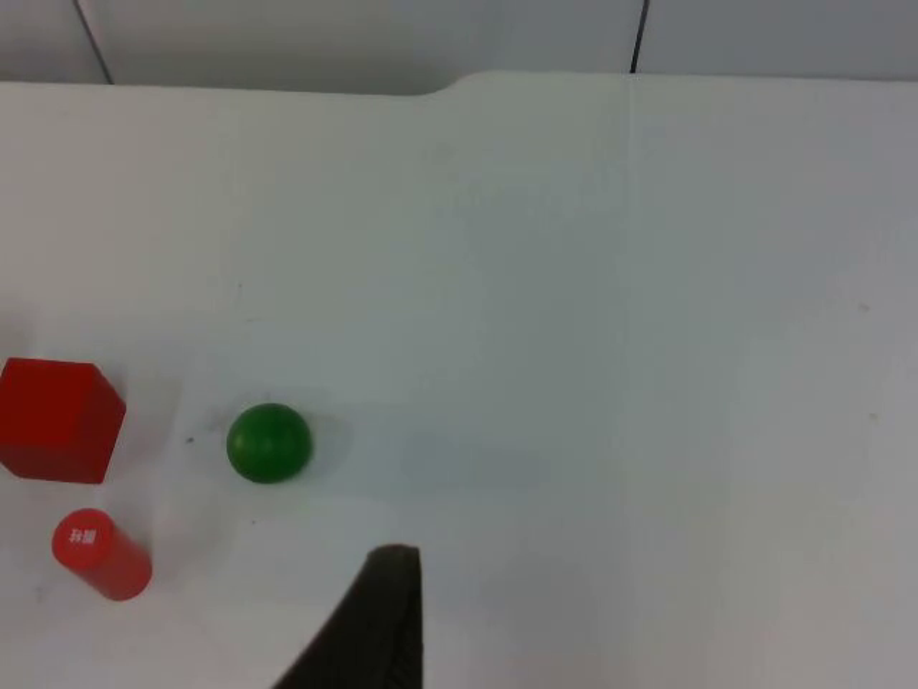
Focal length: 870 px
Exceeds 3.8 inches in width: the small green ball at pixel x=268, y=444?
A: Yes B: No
B

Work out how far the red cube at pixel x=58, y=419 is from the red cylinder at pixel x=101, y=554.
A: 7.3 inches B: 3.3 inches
B

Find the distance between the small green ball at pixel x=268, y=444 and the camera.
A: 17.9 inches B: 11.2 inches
A

